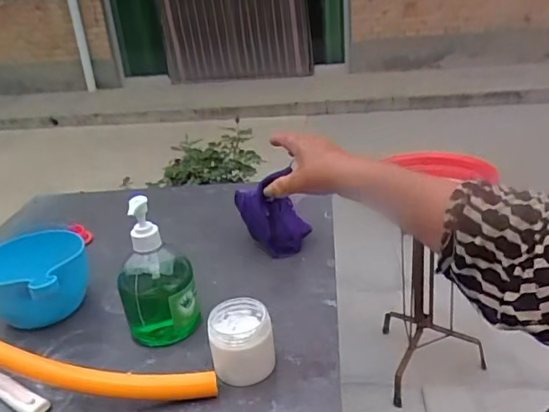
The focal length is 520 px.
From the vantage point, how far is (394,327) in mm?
1992

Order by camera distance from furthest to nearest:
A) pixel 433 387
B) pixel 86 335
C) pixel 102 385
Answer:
pixel 433 387 > pixel 86 335 > pixel 102 385

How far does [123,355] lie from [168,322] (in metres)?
0.063

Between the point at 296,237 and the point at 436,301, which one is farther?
the point at 436,301

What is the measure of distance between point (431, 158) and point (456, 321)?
1.843 ft

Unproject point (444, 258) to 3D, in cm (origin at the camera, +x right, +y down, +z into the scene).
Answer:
(15.6, 4.8, 47.8)

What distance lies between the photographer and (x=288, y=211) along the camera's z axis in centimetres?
76.5

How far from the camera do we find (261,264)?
76.1cm

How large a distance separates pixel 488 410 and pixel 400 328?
41.5 cm

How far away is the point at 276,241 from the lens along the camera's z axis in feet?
2.541

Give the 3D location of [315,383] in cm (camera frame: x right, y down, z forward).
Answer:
(4.1, 17.8, 52.2)

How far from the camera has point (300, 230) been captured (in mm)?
780

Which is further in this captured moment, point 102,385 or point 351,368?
point 351,368

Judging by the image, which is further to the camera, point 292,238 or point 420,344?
point 420,344

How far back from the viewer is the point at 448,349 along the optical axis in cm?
177.2

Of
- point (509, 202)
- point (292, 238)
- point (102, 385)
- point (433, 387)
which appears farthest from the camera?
point (433, 387)

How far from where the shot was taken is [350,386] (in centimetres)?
173.6

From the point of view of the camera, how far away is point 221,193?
0.995 m

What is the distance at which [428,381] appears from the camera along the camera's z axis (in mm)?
1740

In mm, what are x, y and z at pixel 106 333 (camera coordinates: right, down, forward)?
(-205, 154, 630)

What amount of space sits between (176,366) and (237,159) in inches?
44.52

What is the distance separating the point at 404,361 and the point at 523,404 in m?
0.410

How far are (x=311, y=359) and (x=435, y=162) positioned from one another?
52.94 inches
